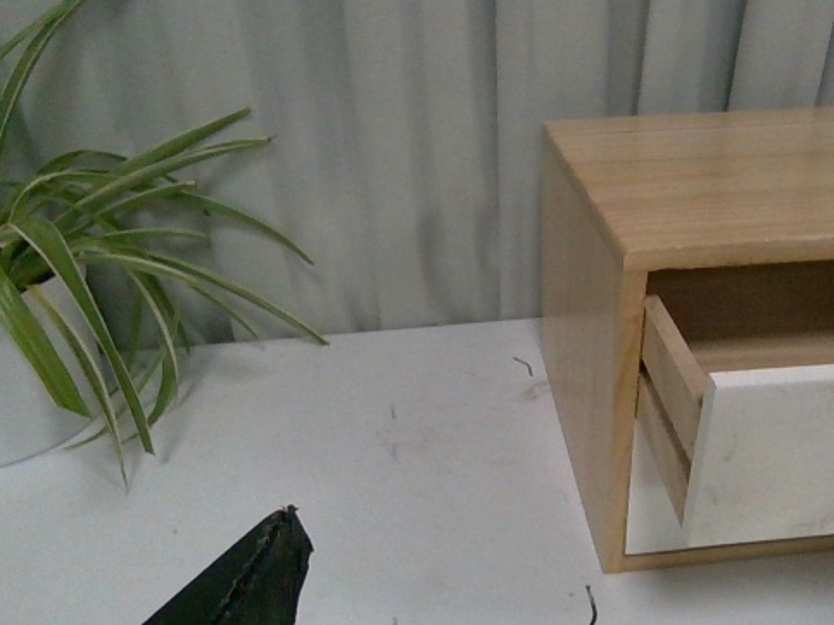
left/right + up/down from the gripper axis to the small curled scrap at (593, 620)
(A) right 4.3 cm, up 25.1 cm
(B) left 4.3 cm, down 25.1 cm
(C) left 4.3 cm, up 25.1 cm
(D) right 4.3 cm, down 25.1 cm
(D)
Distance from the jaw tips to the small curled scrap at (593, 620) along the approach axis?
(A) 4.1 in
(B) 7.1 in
(B)
